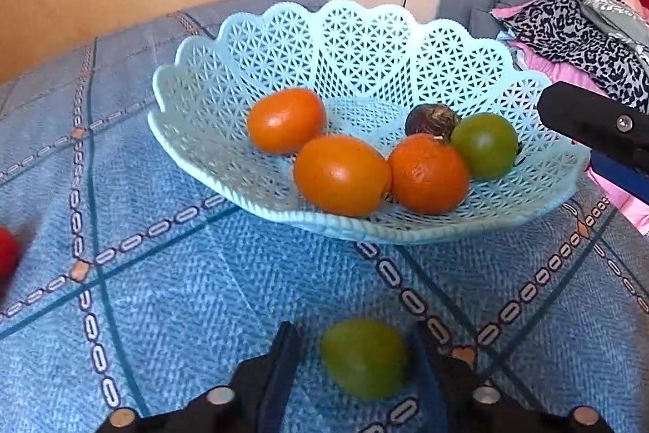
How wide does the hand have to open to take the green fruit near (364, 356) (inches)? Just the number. 1.2
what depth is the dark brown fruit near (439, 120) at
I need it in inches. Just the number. 6.7
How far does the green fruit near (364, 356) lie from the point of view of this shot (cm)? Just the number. 10.6
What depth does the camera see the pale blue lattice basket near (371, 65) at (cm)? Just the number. 22.3
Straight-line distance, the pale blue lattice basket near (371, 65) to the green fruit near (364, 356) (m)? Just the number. 0.203
